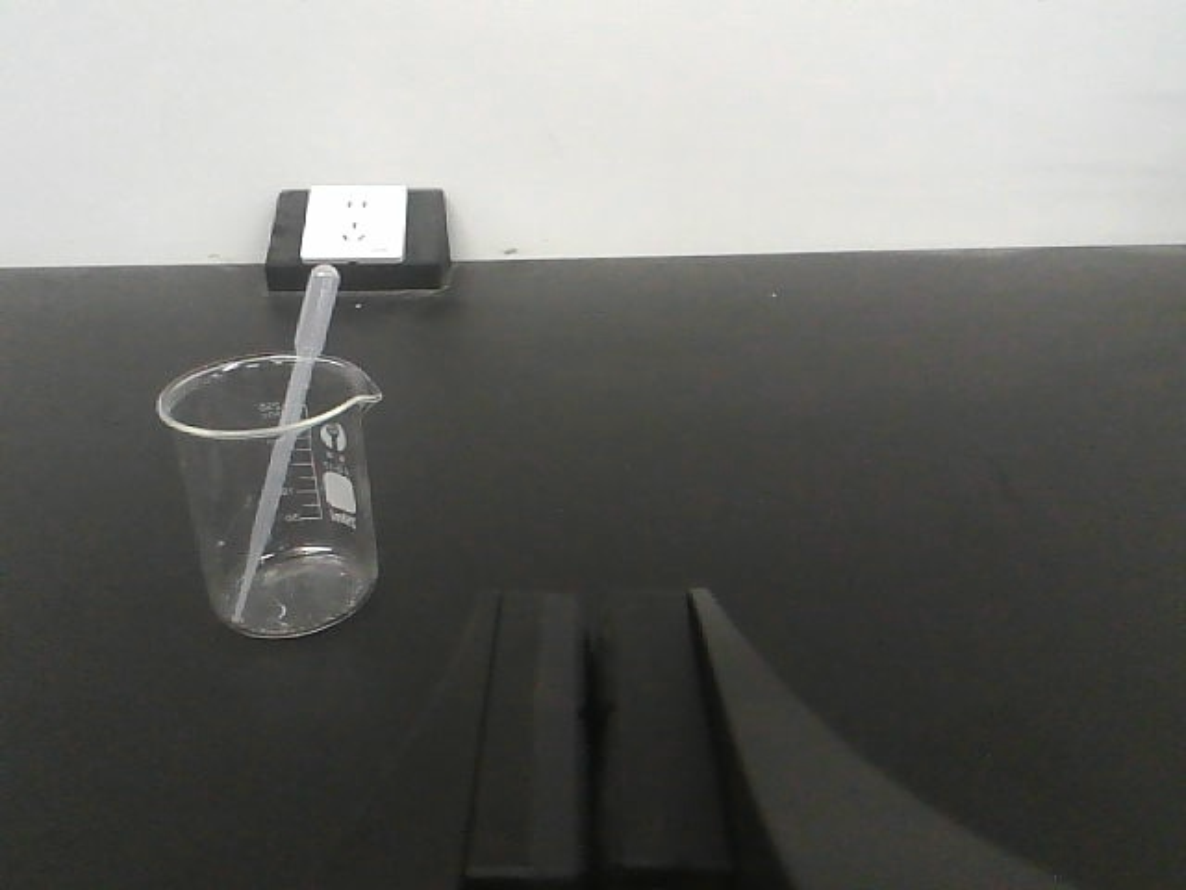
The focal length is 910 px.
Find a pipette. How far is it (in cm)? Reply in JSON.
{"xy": [284, 445], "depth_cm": 33.4}
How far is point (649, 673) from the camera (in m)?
0.097
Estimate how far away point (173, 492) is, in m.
0.478
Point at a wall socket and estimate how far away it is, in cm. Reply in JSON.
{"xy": [356, 223], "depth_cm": 80.8}
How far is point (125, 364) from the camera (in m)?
0.641
